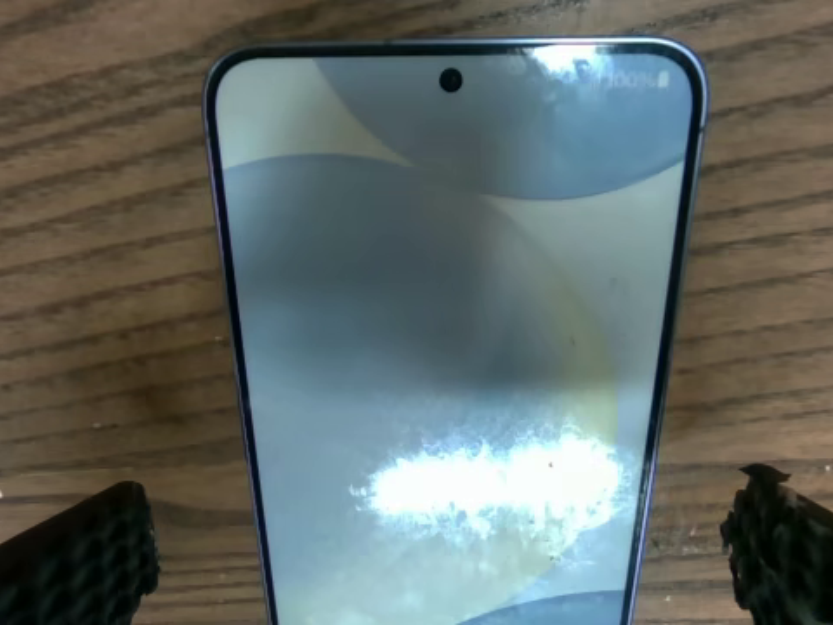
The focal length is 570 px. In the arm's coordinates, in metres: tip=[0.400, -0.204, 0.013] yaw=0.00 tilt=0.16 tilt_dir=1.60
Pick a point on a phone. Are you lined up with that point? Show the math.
Phone: at (452, 176)
Spot straight below the gripper: (420, 473)
Gap right in the image ≈ 0.004 m
Gap up in the image ≈ 0.055 m
Image right, in the arm's axes = (cos(yaw), sin(yaw)) = (cos(0.00), sin(0.00)) = (1.000, 0.000)
Image up, in the arm's axes = (-sin(yaw), cos(yaw)) = (0.000, 1.000)
Move = gap right × image right + gap up × image up = 0.004 × (1.000, 0.000) + 0.055 × (0.000, 1.000) = (0.004, 0.055) m
New position = tip + move = (0.400, -0.204) + (0.004, 0.055) = (0.404, -0.149) m
Distance to move = √(0.004² + 0.055²) = 0.055 m
Lined up (within 0.02 m)? 0.055 ≥ 0.02, so no
